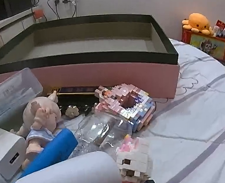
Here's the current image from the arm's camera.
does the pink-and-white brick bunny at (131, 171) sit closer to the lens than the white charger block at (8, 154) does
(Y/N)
Y
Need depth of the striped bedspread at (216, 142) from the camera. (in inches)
~6.3in
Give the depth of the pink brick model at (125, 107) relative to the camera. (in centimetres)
~18.0cm
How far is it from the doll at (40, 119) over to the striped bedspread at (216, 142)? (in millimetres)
~176mm
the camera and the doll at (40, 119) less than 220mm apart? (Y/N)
Y
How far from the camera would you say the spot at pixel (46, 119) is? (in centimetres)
~16.1cm
